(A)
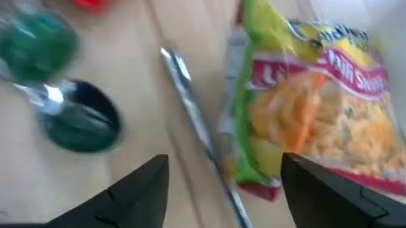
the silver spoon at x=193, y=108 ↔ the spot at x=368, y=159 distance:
10 cm
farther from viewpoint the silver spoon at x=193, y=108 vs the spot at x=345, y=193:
The silver spoon at x=193, y=108
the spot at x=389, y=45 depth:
18 cm
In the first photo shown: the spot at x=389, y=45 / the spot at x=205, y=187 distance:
15 cm
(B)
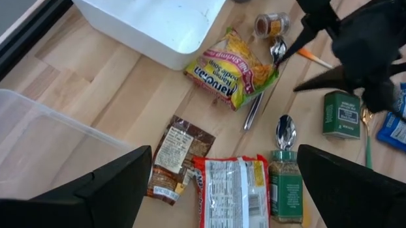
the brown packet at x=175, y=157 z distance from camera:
32 cm
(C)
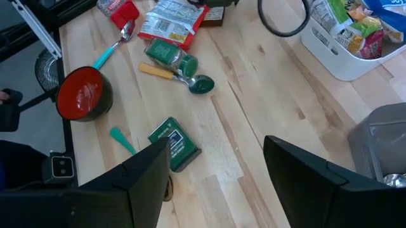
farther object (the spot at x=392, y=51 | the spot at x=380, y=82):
The spot at x=380, y=82
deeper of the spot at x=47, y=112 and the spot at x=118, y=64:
The spot at x=47, y=112
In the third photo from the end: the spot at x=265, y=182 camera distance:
12 cm
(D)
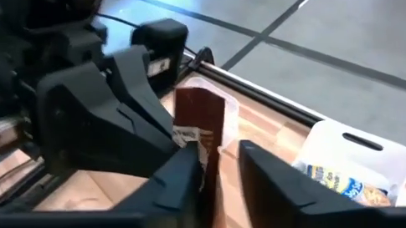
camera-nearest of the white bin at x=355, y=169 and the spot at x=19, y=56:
The spot at x=19, y=56
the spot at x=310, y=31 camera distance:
206 cm
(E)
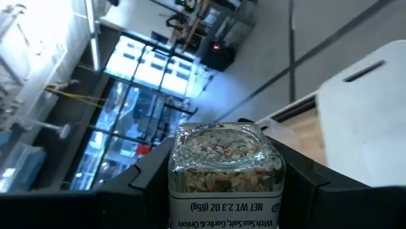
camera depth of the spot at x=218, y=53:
343 cm
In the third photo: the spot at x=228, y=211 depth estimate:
33 cm
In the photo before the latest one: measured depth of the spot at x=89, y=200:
52 cm
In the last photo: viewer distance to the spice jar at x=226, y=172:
7 cm
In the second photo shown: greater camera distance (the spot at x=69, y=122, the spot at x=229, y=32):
The spot at x=229, y=32
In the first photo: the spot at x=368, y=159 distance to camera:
14 cm
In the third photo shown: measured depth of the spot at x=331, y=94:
34 cm
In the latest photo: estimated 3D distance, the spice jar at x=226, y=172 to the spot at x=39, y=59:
437 cm
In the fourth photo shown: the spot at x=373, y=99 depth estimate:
156 cm
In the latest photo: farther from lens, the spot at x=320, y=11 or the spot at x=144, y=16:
The spot at x=144, y=16
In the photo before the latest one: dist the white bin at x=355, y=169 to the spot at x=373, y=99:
133 cm
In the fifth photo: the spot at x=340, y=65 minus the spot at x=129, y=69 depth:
-324 cm
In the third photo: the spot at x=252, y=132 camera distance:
35 cm
